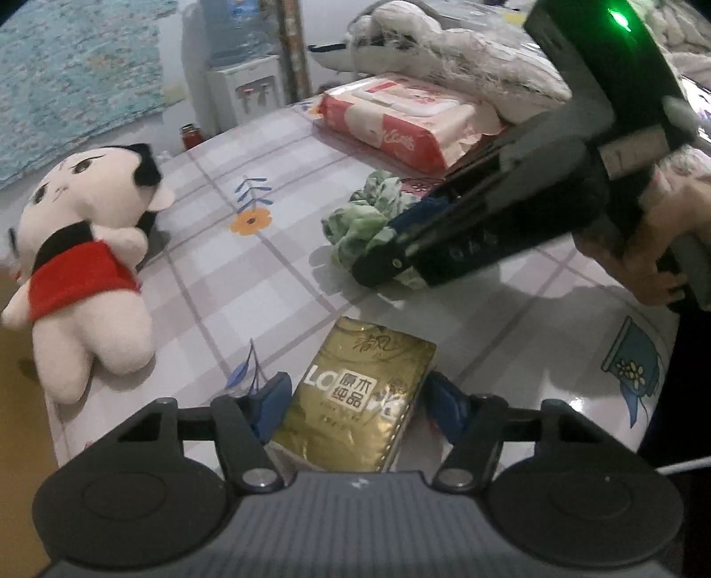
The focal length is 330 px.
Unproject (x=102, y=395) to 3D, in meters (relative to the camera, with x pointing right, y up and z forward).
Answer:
(-0.178, -0.065, 0.171)

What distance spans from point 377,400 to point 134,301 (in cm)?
15.6

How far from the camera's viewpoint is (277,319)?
0.204 m

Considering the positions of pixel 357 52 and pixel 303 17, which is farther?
pixel 303 17

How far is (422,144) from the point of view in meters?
0.270

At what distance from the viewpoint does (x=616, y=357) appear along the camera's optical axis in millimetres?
164

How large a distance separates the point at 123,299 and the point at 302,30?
169.8 centimetres

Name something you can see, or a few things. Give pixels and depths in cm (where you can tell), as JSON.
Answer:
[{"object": "gold tissue pack", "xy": [360, 395], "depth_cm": 12.8}, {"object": "water dispenser", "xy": [249, 89]}, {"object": "white fluffy cloth", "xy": [449, 49], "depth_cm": 27.4}, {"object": "scrunchie", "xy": [360, 218], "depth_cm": 17.3}]

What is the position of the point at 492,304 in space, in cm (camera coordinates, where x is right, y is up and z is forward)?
(8.1, -0.2, 19.8)

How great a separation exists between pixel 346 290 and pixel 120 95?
1.584 metres

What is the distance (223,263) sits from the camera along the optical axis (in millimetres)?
238

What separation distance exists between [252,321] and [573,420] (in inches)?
7.20

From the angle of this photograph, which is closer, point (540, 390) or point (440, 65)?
point (540, 390)

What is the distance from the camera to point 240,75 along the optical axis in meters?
1.121

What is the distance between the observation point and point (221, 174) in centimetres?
31.9

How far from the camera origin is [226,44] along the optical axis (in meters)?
1.029

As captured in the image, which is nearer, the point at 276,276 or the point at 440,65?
the point at 276,276

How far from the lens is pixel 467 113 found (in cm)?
27.8
